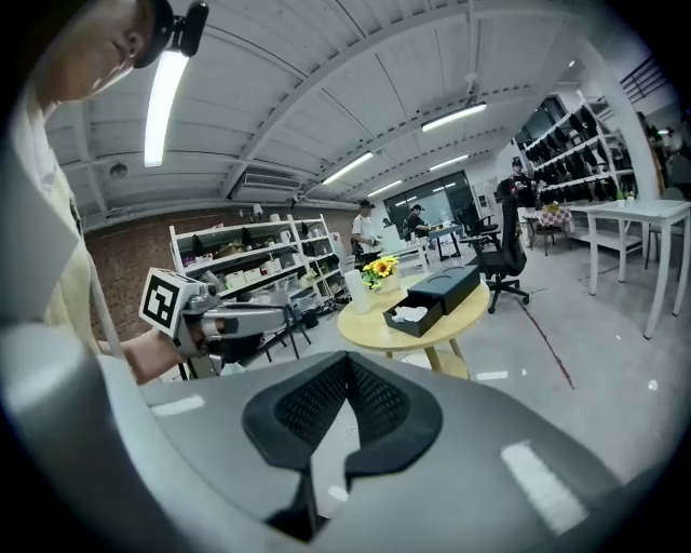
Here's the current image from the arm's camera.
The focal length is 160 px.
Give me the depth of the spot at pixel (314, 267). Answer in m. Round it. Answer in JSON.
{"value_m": 3.38}

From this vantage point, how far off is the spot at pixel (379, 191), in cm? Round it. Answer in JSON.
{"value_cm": 522}

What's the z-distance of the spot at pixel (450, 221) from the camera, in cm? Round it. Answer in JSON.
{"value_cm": 489}

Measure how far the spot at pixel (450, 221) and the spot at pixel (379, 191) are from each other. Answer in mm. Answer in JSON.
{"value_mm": 2653}

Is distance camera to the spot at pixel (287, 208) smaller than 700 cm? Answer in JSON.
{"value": true}

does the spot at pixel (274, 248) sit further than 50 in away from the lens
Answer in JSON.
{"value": true}

